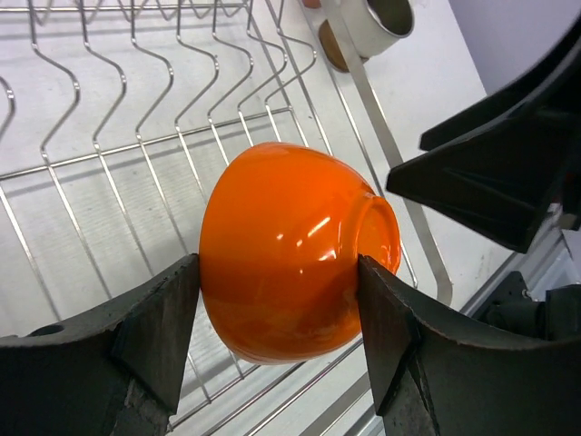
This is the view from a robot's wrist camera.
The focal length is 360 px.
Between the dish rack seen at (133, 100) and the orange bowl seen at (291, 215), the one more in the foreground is the orange bowl.
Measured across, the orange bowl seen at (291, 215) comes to 7 centimeters.
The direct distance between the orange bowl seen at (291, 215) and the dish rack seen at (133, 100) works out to 22 centimeters.
